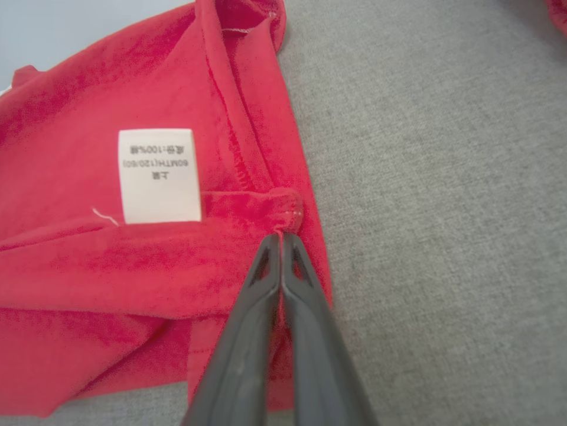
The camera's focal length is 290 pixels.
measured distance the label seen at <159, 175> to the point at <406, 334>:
4 in
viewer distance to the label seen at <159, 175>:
4 in
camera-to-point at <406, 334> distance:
3 in
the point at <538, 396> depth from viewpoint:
3 in
